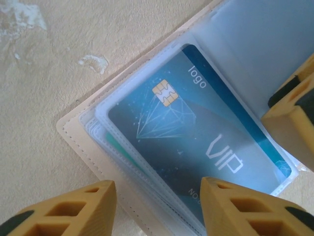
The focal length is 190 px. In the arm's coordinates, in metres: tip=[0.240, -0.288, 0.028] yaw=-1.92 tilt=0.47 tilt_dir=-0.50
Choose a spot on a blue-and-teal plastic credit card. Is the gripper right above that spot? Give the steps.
Blue-and-teal plastic credit card: pixel (196, 133)
Spot straight below the gripper: (155, 182)
Error right in the image ≈ 0.020 m
Error up in the image ≈ 0.026 m
Image right, in the arm's axes = (cos(yaw), sin(yaw)) = (cos(-1.92), sin(-1.92)) = (-0.342, -0.940)
Image up, in the arm's axes = (-sin(yaw), cos(yaw)) = (0.940, -0.342)
Move = error right × image right + error up × image up = 0.020 × (-0.342, -0.940) + 0.026 × (0.940, -0.342) = (0.018, -0.028) m
Target = tip + move = (0.240, -0.288) + (0.018, -0.028) = (0.258, -0.316) m
Distance to move = √(0.018² + (-0.028)²) = 0.033 m
Lined up (within 0.02 m)? 0.033 ≥ 0.02, so no
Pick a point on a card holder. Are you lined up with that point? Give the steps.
Card holder: pixel (74, 133)
Spot straight below the gripper: (155, 182)
Error right in the image ≈ -0.044 m
Error up in the image ≈ 0.025 m
Image right, in the arm's axes = (cos(yaw), sin(yaw)) = (cos(-1.92), sin(-1.92)) = (-0.342, -0.940)
Image up, in the arm's axes = (-sin(yaw), cos(yaw)) = (0.940, -0.342)
Move = error right × image right + error up × image up = -0.044 × (-0.342, -0.940) + 0.025 × (0.940, -0.342) = (0.039, 0.033) m
Target = tip + move = (0.240, -0.288) + (0.039, 0.033) = (0.279, -0.255) m
Distance to move = √(0.039² + 0.033²) = 0.051 m
Lined up (within 0.02 m)? 0.051 ≥ 0.02, so no
